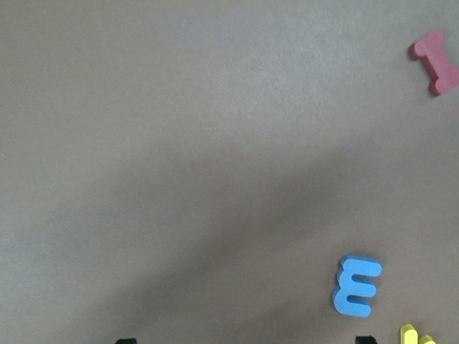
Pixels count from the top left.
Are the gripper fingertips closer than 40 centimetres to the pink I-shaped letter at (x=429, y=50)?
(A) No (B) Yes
B
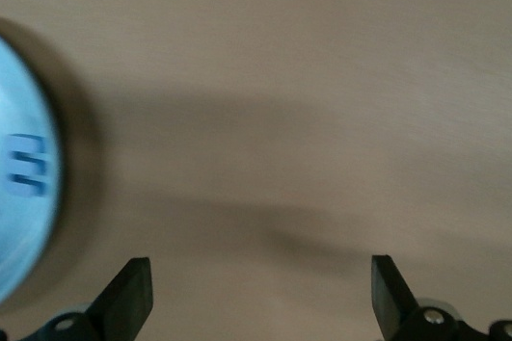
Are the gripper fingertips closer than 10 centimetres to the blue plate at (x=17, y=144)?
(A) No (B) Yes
A
